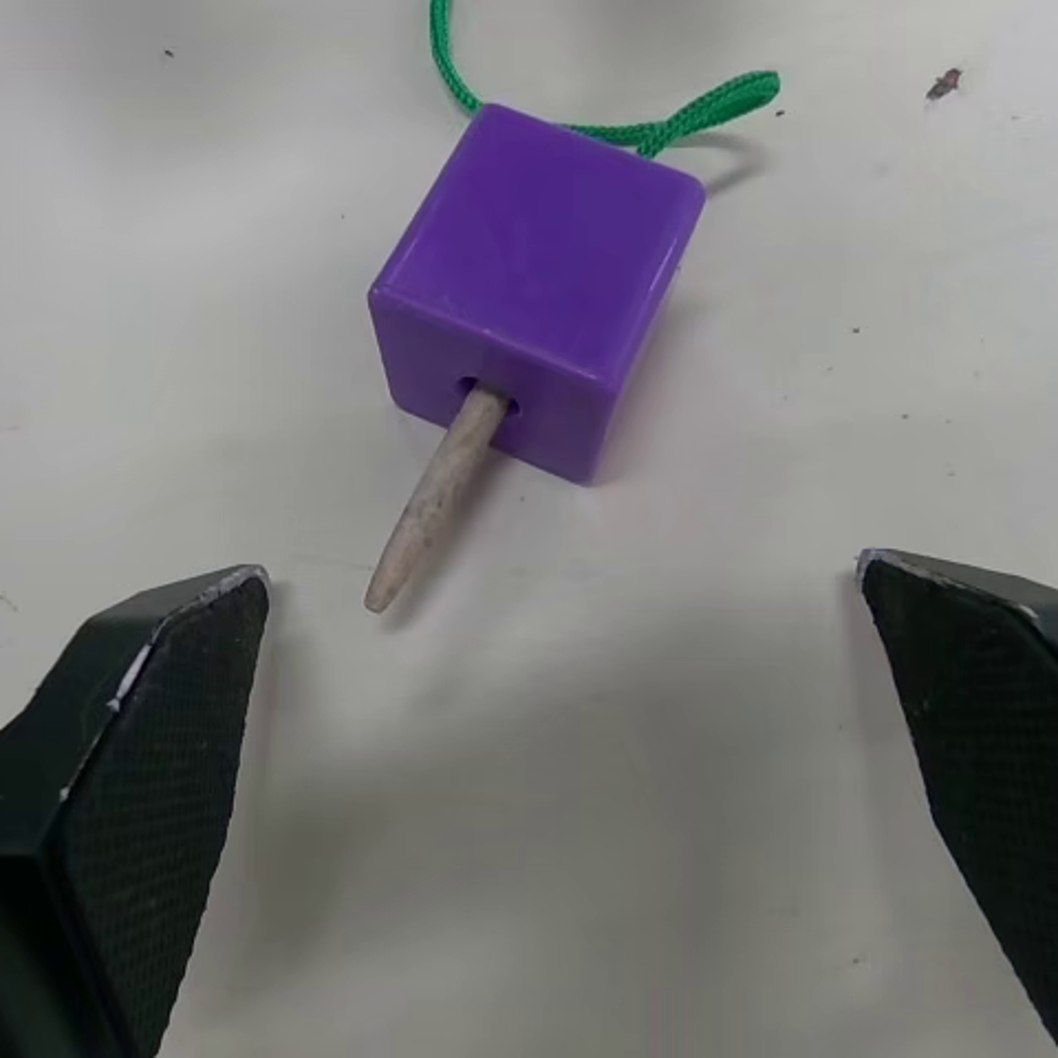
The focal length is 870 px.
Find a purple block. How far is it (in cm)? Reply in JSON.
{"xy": [523, 281], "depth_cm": 9.0}
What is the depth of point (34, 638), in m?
0.10
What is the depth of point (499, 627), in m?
0.10
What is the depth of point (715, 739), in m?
0.10
